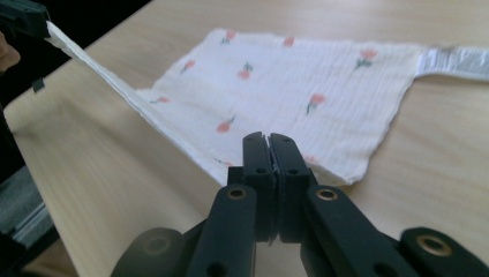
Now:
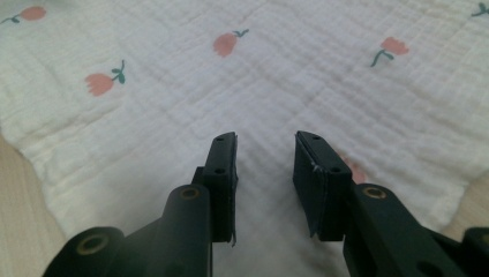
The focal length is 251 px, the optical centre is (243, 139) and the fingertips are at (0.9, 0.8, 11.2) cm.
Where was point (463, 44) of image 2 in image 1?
[354, 86]
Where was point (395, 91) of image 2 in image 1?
[322, 123]
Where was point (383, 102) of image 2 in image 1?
[318, 130]
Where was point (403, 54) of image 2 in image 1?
[323, 101]
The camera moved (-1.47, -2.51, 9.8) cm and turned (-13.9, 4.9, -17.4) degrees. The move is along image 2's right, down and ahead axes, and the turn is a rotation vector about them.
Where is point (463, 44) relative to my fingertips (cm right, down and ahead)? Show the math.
Match in image 1: (354, 86)
Lens distortion: small
Corrected for the turn = (354, 86) rotated by (13.9, -4.9, 17.4) degrees = (356, 57)
Parallax in x = 356 - 463 = -107 px
Pixels from centre = 356 - 243 = 113 px
Depth = (focal length * move right - pixels from centre * move ahead) / parallax = (251 * (-1.47) - 113 * 9.8) / (-107) = (-368.97 - 1107.4) / (-107) = -1476.37 / (-107) = 13.8 cm
Right of the camera = (x - centre x) * depth / focal length = (463 - 243) * 13.8 / 251 = 12.1 cm
Down from the camera = (y - centre y) * depth / focal length = (44 - 139) * 13.8 / 251 = -5.2 cm
From the fingertips = (right, down, depth) - fingertips = (12.1, -5.2, 13.8) - (0.9, 0.8, 11.2) = (11.2, -6.0, 2.6) cm
If I closed now, would that point be between the fingertips? no
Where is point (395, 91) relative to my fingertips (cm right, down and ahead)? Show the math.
Match in image 1: (322, 123)
Lens distortion: small
Corrected for the turn = (322, 123) rotated by (13.9, -4.9, 17.4) degrees = (312, 84)
Parallax in x = 312 - 395 = -83 px
Pixels from centre = 312 - 243 = 69 px
Depth = (focal length * move right - pixels from centre * move ahead) / parallax = (251 * (-1.47) - 69 * 9.8) / (-83) = (-368.97 - 676.2) / (-83) = -1045.17 / (-83) = 12.6 cm
Right of the camera = (x - centre x) * depth / focal length = (395 - 243) * 12.6 / 251 = 7.6 cm
Down from the camera = (y - centre y) * depth / focal length = (91 - 139) * 12.6 / 251 = -2.4 cm
From the fingertips = (right, down, depth) - fingertips = (7.6, -2.4, 12.6) - (0.9, 0.8, 11.2) = (6.7, -3.2, 1.4) cm
If I closed now, would that point be between the fingertips? no
